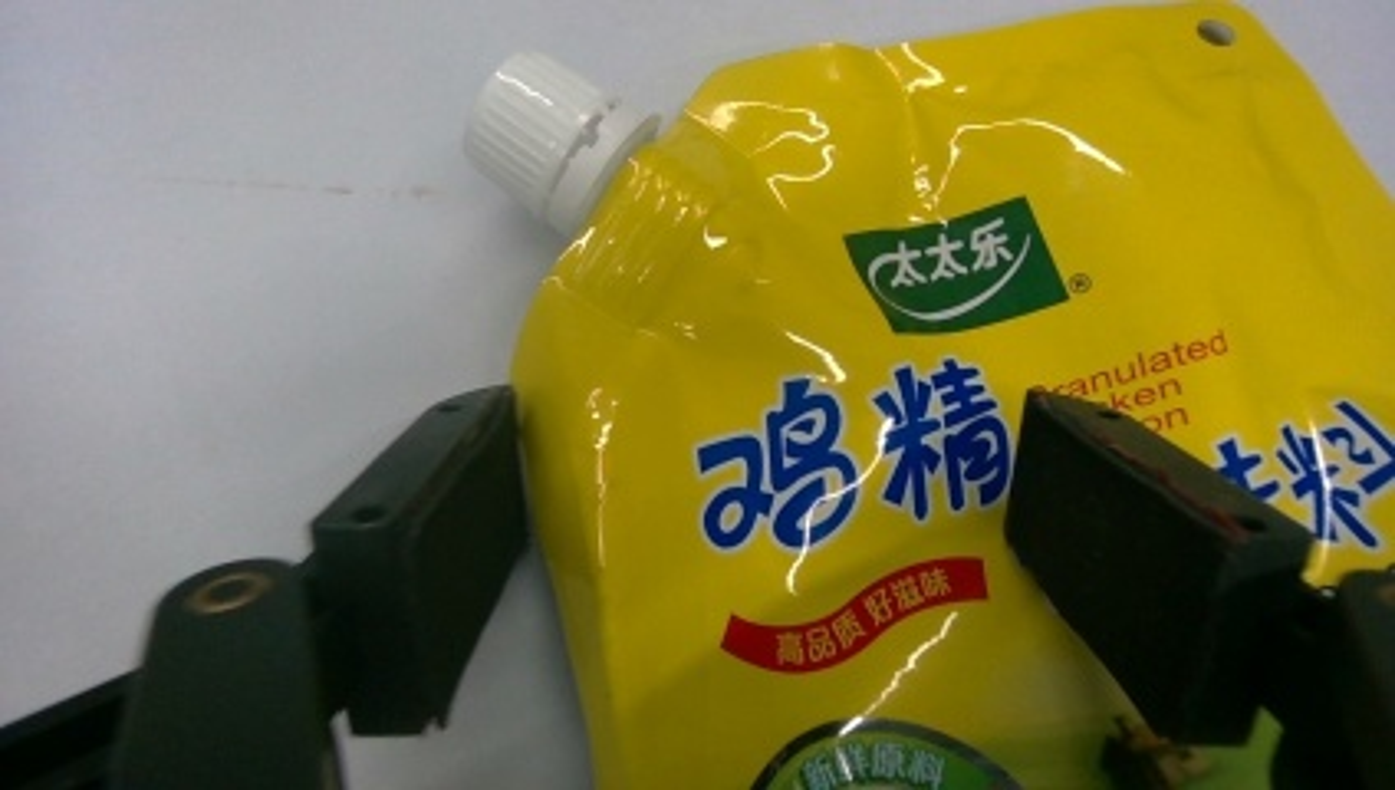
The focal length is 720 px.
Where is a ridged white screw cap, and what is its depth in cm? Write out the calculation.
Location: (537, 130)
Endpoints: (487, 79), (610, 178)
Size in pixels = √((610 - 487)² + (178 - 79)²) = 158 px
True size ≈ 2.3 cm
Depth = focal length × true size / size in pixels = 720 × 2.3 / 158 = 10.5 cm
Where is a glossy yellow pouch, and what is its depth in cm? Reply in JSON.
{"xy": [922, 429], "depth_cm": 10.2}
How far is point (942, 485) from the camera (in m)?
0.101
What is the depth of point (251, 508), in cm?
10.3
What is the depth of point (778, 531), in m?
0.097
